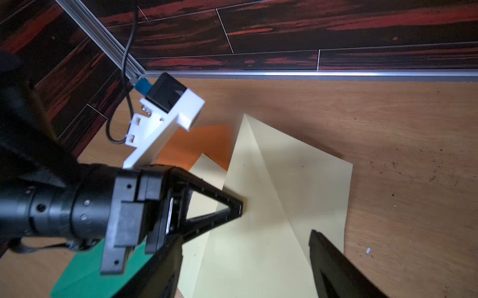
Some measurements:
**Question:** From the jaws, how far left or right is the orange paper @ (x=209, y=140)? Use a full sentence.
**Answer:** The left/right gap between the gripper fingers and the orange paper @ (x=209, y=140) measures 7.9 cm to the left.

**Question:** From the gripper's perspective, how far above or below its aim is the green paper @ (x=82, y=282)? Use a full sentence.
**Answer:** According to the wrist camera, the green paper @ (x=82, y=282) sits relative to the claw's center line at 27.3 cm down.

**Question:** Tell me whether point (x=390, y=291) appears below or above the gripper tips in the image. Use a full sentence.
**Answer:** In the image, point (x=390, y=291) is below the gripper tips.

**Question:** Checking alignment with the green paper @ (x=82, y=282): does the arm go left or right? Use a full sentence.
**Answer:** Relative to the end effector, the green paper @ (x=82, y=282) falls on the left.

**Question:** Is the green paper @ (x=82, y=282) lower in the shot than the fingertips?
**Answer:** Yes.

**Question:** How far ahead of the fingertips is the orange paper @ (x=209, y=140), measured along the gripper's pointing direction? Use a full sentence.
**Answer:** Looking down the gripper's axis, the fingertips are behind the orange paper @ (x=209, y=140) by 30.2 cm.

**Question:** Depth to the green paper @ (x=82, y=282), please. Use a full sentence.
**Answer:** The distance from the camera to the green paper @ (x=82, y=282) is 32.1 cm.

